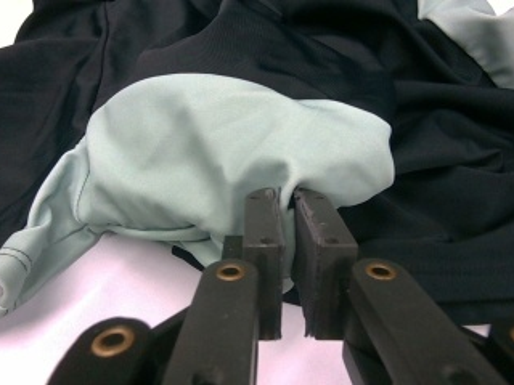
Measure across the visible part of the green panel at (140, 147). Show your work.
Physical size ≈ 6.3 cm
Edge pixels: (124, 90), (168, 242)
Size in the image = √((168 − 124)² + (242 − 90)²) = 158 px
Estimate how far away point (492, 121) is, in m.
0.20
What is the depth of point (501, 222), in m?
0.17
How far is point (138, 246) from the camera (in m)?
0.18
